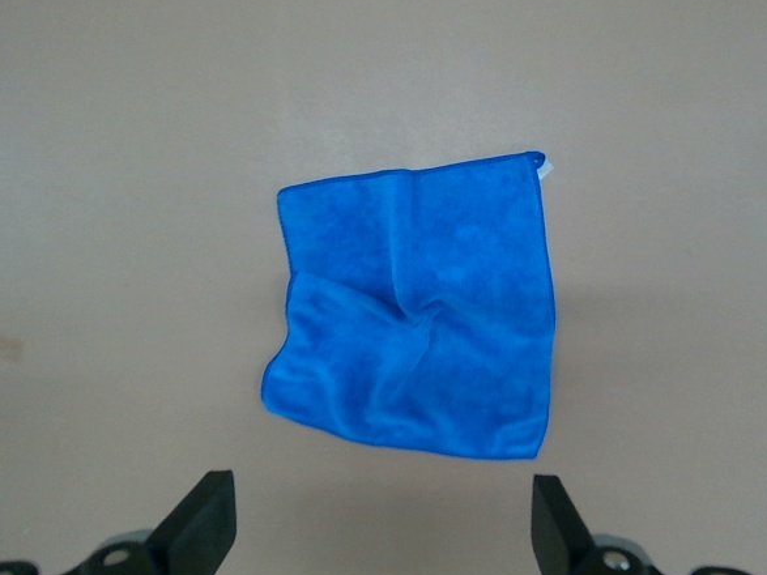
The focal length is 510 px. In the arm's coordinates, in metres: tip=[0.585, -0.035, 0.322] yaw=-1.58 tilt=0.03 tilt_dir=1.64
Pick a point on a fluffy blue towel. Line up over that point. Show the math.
Fluffy blue towel: pixel (420, 309)
Going straight down, the gripper lands at: (414, 327)
Offset right in the picture ≈ 0.005 m
Offset up in the picture ≈ 0.017 m
Picture right, in the arm's axes = (cos(yaw), sin(yaw)) = (cos(-1.58), sin(-1.58)) = (-0.009, -1.000)
Picture up, in the arm's axes = (-sin(yaw), cos(yaw)) = (1.000, -0.009)
Move = offset right * picture right + offset up * picture up = 0.005 * (-0.009, -1.000) + 0.017 * (1.000, -0.009) = (0.017, -0.005) m
Target = tip + move = (0.585, -0.035) + (0.017, -0.005) = (0.602, -0.040) m
Length of the move = sqrt(0.017^2 + (-0.005)^2) = 0.018 m
Lined up to begin with (within 0.02 m)? 0.018 < 0.02, so yes
